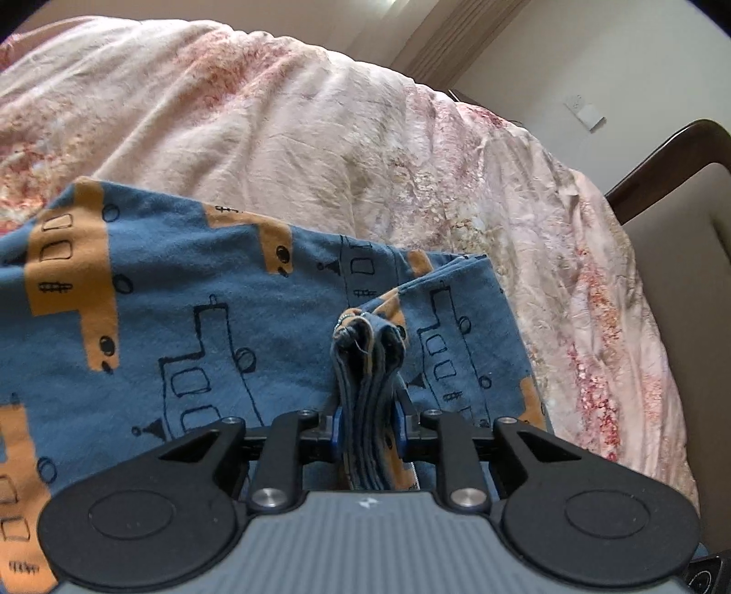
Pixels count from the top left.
[request] How far back from the lens is the wall switch seen at (585, 112)? I need it in cm.
[reply] ~79.7 centimetres
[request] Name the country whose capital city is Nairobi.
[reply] Kenya
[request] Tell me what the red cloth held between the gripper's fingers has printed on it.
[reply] The cloth is blue rather than red, and it is printed with outlined and orange-yellow vehicle shapes.
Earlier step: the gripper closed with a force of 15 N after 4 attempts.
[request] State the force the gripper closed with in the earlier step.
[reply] 15 N
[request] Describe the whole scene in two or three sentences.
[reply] A black gripper is pinching up a fold of fabric printed with simple vehicle drawings. The fabric lies on rumpled bedding with a blotchy floral pattern. A plain wall and a dark curved piece of furniture can be seen in the background.
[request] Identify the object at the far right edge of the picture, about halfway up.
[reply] It looks like part of a chair or headboard with a dark curved frame and a grey-brown panel.
